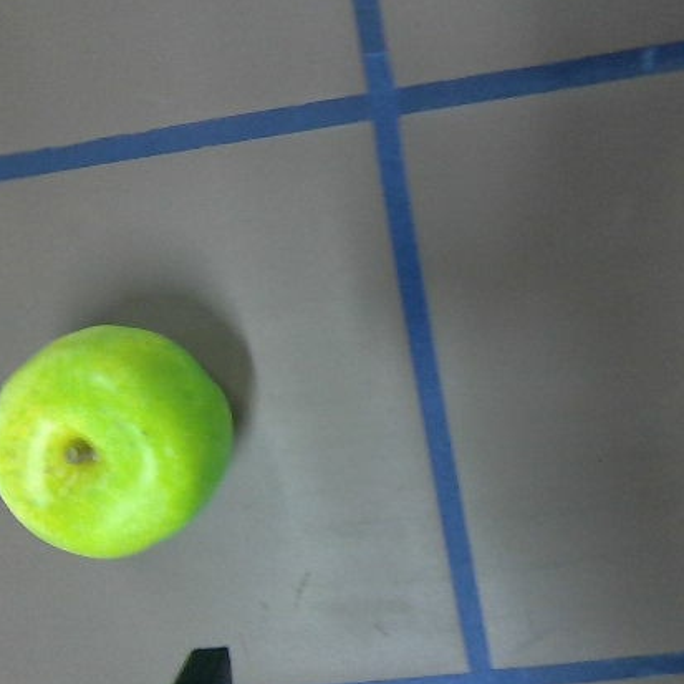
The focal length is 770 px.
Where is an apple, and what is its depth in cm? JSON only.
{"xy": [108, 441], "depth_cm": 25.3}
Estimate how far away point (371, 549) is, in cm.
32.0
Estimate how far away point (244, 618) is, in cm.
33.0
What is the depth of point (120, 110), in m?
0.291
